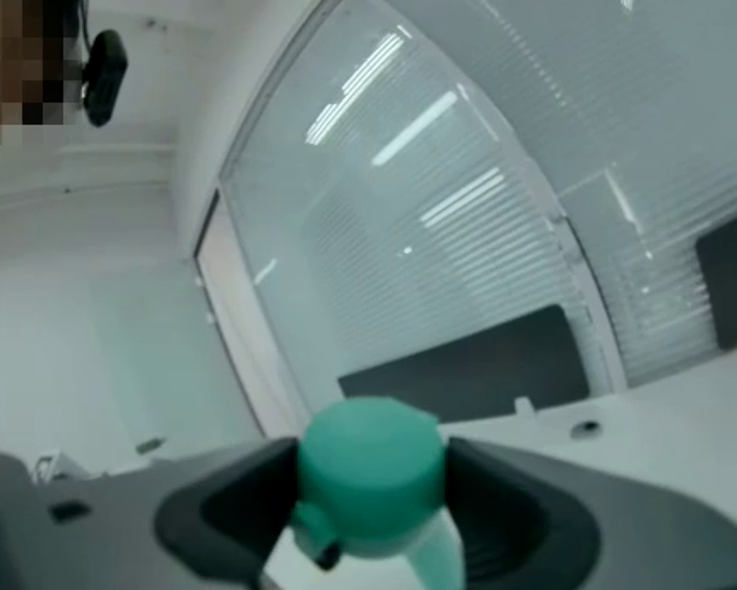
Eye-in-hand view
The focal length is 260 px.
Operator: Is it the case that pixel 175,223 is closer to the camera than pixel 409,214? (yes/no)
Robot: no
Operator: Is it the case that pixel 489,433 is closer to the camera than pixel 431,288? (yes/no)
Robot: yes
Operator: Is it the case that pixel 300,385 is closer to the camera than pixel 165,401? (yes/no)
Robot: yes
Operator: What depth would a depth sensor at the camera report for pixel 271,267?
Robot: Estimated at 1.22 m.
